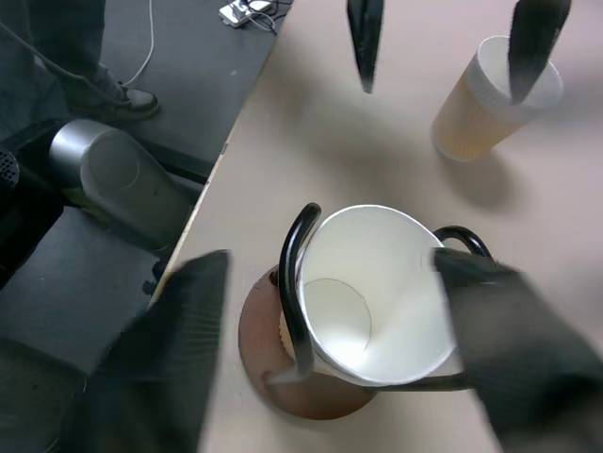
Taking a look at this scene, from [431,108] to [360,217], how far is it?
8.85 inches

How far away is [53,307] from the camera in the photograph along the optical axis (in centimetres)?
91.8

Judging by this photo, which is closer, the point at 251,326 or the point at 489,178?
the point at 251,326

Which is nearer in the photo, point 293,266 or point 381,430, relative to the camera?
point 293,266

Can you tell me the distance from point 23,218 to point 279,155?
22.1 cm

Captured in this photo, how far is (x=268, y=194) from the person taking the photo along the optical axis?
0.276 m

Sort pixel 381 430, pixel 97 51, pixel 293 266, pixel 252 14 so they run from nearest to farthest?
pixel 293 266 < pixel 381 430 < pixel 97 51 < pixel 252 14

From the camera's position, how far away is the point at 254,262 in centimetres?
25.4

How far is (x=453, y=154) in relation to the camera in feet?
1.042

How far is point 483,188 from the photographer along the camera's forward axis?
0.316 metres

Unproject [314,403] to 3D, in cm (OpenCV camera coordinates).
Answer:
(1.0, 10.5, 21.8)

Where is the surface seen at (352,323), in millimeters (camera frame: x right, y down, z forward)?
(36, 62, 238)

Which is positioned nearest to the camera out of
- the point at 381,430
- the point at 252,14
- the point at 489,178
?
the point at 381,430

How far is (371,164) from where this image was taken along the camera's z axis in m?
0.303

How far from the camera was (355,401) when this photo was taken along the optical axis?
22.4 cm

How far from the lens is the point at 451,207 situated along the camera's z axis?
0.302 meters

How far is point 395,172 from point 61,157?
0.955ft

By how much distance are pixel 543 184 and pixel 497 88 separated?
0.124 m

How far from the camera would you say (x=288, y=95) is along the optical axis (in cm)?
31.4

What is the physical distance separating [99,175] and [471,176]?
0.338 m

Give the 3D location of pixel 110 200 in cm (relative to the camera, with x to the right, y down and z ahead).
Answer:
(-18.4, -2.5, 36.6)

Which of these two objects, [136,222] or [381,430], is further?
[136,222]

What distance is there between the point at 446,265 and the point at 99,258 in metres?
1.059
